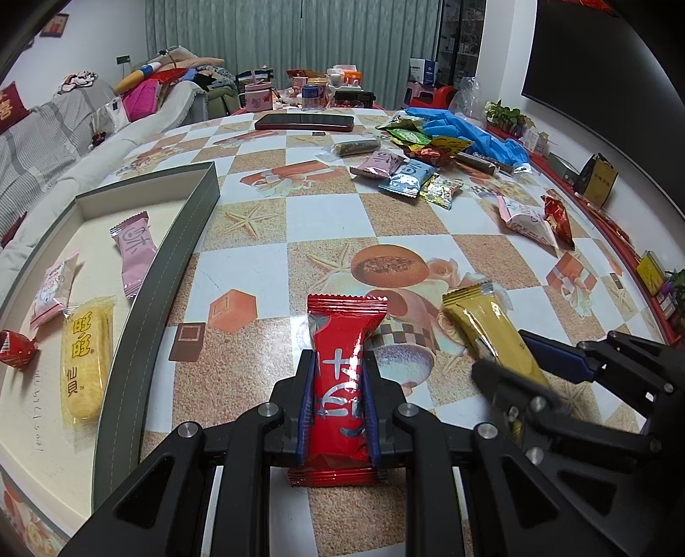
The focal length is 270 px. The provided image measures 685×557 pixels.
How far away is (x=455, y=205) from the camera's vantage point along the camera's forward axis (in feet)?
0.781

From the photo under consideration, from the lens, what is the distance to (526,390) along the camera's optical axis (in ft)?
0.283

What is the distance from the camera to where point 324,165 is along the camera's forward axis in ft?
0.891

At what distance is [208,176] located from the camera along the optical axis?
188 mm

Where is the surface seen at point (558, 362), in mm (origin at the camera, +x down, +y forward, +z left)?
(42, 100, -115)

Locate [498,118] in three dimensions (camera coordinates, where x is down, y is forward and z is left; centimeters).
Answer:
(-137.6, 164.9, -132.2)

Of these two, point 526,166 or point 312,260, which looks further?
point 526,166

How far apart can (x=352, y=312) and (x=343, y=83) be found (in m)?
1.142

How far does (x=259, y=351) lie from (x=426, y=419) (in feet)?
0.293

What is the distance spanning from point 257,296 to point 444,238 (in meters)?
0.147

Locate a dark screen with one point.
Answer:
(602, 55)

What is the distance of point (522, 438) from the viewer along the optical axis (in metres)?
0.066

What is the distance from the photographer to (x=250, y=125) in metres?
0.395

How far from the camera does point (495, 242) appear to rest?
0.669ft

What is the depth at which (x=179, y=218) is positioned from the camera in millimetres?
145

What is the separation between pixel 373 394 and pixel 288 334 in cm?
6.4

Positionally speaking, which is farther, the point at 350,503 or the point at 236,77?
the point at 236,77

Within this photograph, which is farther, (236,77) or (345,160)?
(236,77)
